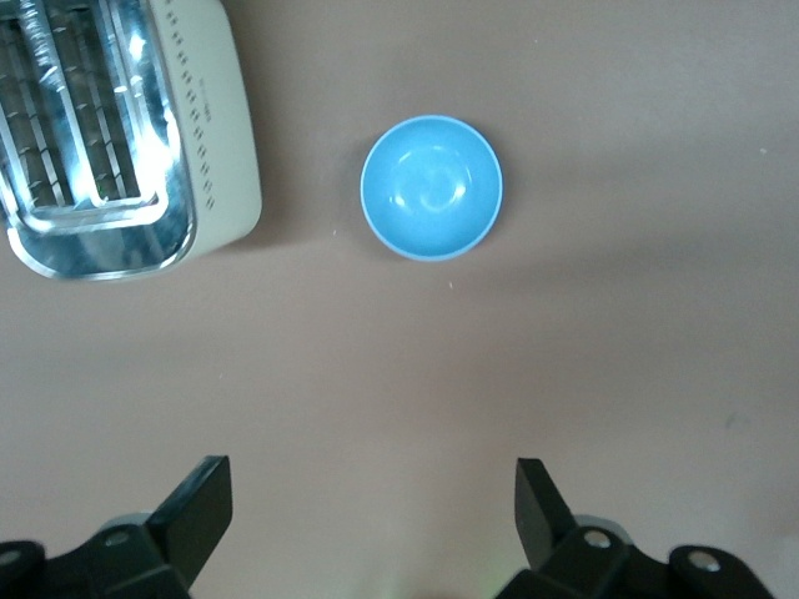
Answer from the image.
**Question:** Estimate the left/right move needed to align the gripper with the blue bowl at (x=431, y=180).
**Answer:** 38 millimetres right.

**Question:** Advance the TCP 800 millimetres along its approach direction: would it remain short of the blue bowl at (x=431, y=180)? True or false?
**Answer:** False.

